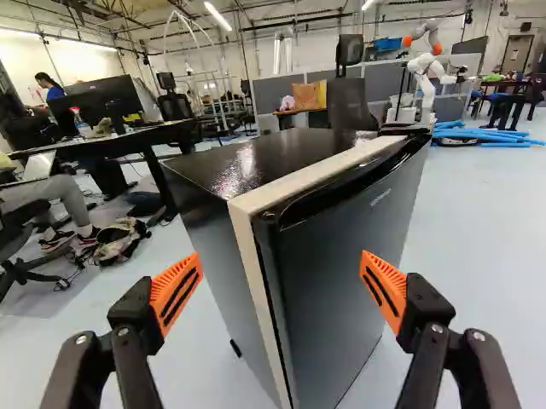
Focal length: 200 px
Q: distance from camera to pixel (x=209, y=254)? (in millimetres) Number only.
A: 454
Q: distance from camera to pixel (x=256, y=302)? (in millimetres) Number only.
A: 331
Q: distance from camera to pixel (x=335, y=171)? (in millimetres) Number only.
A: 292
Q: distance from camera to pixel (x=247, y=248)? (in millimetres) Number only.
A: 261
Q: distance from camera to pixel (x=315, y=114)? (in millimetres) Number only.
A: 3192
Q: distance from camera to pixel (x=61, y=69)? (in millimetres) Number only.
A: 4368
